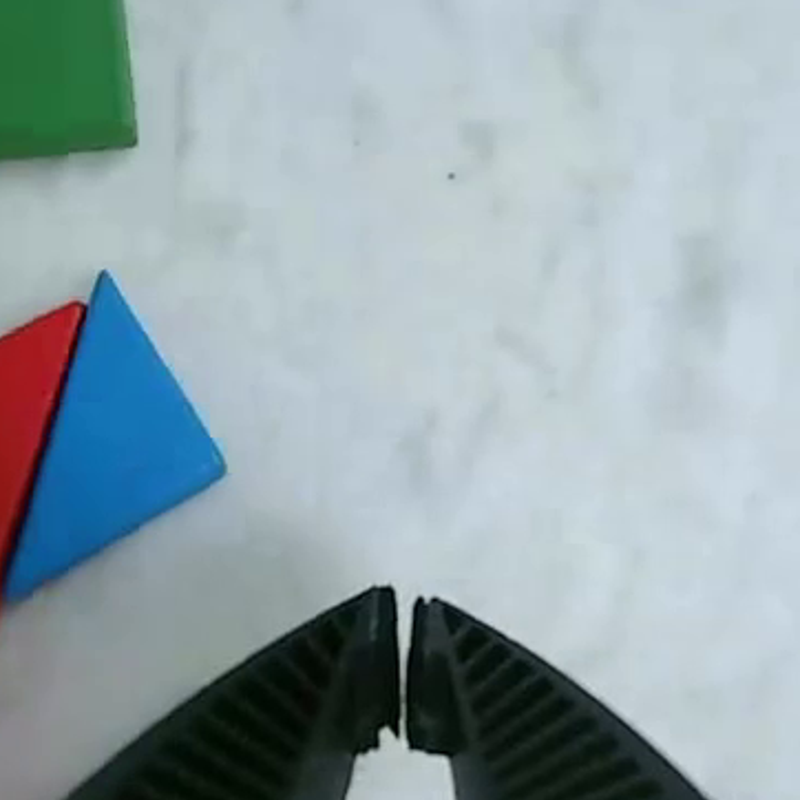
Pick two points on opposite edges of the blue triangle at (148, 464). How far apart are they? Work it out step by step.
Physical size ≈ 3.0 cm
Opposite edges: (52, 435), (210, 484)
Apparent size = √((210 - 52)² + (484 - 435)²) = 165 px
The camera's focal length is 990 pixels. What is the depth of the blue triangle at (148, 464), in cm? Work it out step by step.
Depth = focal length · physical size / apparent size = 990 · 3.0 / 165 = 18.0 cm
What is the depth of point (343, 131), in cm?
22.2
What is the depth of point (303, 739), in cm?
10.8
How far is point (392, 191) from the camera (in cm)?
22.1
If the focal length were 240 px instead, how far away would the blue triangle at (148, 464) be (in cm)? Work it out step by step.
Depth = focal length · physical size / apparent size = 240 · 3.0 / 165 = 4.4 cm
